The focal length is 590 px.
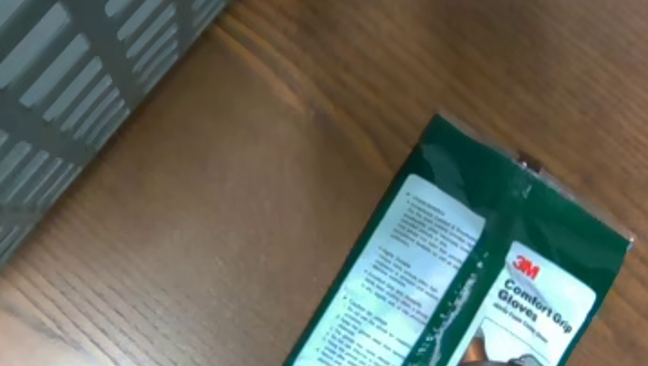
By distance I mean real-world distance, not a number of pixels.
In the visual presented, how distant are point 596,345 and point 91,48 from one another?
31.9 centimetres

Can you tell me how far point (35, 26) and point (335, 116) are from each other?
8.80 inches

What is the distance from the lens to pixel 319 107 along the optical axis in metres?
0.350

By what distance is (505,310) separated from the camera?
334mm

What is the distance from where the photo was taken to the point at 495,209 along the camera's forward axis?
0.349m

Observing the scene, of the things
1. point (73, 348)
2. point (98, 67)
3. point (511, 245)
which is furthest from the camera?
point (511, 245)

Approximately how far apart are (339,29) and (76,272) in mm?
208

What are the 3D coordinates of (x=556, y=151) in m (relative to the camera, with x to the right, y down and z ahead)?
(0.138, -0.019, 0.365)

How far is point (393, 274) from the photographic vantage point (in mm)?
331

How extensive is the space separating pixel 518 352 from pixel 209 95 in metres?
0.228

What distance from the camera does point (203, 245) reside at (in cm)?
32.9

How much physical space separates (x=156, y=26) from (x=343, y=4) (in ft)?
0.536

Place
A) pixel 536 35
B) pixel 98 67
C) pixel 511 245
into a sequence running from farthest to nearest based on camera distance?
pixel 536 35
pixel 511 245
pixel 98 67

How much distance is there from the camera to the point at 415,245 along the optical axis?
0.336 meters

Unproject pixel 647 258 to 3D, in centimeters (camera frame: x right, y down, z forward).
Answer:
(19.2, 4.5, 36.3)

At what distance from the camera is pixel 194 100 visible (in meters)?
0.340

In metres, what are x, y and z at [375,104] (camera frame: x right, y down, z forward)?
(0.030, -0.046, 0.354)

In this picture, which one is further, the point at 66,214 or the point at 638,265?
the point at 638,265

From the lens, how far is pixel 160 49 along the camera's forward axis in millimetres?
249

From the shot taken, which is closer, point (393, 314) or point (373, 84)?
point (393, 314)

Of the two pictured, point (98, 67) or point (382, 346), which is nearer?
point (98, 67)

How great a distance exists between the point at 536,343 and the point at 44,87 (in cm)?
28.6

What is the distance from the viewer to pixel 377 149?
13.80 inches
